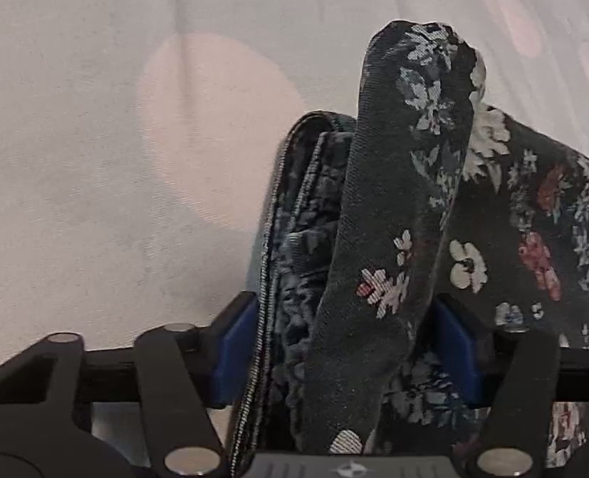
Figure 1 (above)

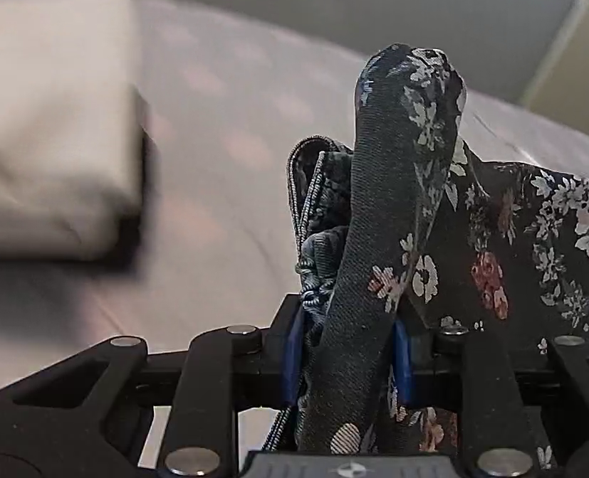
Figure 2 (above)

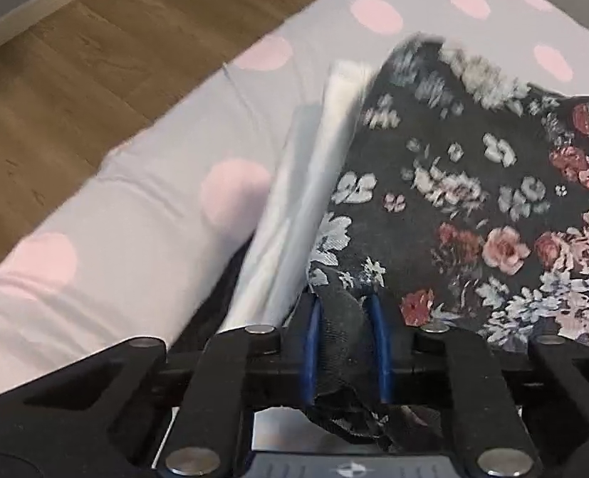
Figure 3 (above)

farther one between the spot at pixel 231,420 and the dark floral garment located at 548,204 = dark floral garment located at 548,204
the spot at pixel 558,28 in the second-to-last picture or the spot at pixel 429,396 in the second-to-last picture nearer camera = spot at pixel 429,396 in the second-to-last picture
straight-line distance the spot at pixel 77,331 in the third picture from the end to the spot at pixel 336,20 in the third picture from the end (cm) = 16.7
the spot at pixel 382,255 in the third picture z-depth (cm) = 18.8
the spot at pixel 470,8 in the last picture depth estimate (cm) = 66.3
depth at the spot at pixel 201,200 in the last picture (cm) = 42.2
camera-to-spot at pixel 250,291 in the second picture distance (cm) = 52.8
